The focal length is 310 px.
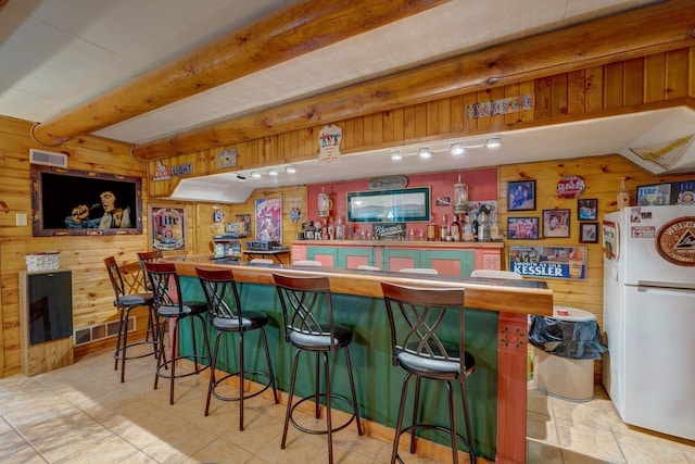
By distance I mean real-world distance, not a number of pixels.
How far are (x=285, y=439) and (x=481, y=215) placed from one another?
295cm

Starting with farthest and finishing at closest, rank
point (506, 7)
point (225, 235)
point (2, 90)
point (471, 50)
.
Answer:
point (225, 235)
point (2, 90)
point (471, 50)
point (506, 7)

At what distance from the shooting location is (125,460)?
1.98 meters

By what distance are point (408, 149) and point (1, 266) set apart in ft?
14.1

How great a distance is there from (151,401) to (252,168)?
2.38 m

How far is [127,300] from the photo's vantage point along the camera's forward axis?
3139 mm

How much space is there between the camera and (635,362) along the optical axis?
2264 mm

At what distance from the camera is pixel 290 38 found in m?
1.60

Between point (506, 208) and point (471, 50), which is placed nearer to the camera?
point (471, 50)

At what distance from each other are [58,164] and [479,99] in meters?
4.51

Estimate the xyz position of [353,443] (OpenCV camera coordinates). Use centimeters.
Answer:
(4, 143, 209)

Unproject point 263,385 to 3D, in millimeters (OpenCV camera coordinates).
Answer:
(-745, 1355, 2740)

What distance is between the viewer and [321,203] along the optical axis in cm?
476

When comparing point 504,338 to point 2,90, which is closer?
point 504,338

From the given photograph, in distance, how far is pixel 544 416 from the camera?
7.99 ft

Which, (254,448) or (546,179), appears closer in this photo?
(254,448)

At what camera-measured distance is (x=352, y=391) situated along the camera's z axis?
2080 mm

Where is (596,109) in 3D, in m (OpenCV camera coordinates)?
(1.51, -0.74, 1.88)

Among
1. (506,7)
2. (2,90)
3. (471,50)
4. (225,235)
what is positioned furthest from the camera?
(225,235)

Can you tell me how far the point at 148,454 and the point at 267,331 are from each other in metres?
1.08

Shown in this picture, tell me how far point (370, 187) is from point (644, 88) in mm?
3032

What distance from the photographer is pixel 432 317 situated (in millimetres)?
1973

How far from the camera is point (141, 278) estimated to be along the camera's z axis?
4.41 m
